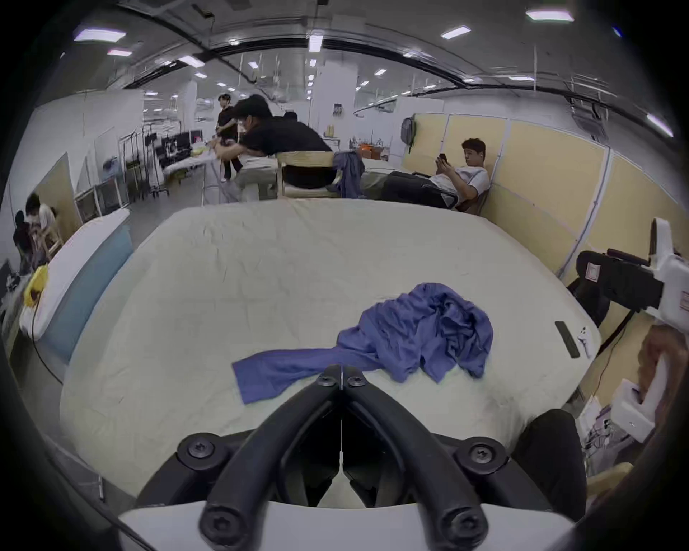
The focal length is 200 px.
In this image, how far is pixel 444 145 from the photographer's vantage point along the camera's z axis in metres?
1.99

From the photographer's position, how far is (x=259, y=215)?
785 mm

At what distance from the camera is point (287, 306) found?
0.43 metres

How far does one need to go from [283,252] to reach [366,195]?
1.70 m

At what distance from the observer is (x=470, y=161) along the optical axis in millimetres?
1389

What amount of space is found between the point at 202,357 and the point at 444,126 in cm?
302.4

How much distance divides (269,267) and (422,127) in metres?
3.15

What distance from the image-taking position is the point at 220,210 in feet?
2.69

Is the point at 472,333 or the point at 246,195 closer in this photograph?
the point at 472,333

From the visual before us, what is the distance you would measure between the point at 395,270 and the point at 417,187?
3.794 ft

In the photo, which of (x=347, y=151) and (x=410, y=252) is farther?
(x=347, y=151)

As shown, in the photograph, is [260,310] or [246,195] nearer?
[260,310]

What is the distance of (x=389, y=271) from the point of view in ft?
1.88

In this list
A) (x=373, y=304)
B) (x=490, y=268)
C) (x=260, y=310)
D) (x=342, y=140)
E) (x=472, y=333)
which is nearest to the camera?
(x=472, y=333)

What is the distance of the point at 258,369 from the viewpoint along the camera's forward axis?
30.3 centimetres

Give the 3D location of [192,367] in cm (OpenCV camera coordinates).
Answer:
(-28.5, 17.1, 28.8)

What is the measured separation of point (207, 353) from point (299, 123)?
1294mm

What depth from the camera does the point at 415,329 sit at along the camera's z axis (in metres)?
0.38

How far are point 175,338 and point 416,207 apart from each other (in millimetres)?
1213

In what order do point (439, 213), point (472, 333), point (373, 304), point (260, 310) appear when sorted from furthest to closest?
point (439, 213) > point (373, 304) > point (260, 310) > point (472, 333)

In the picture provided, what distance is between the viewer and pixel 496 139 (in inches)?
48.98

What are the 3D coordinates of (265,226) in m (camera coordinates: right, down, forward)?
(-0.295, -0.186, 0.711)

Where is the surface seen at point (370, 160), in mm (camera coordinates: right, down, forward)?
(374, -1722, 2690)
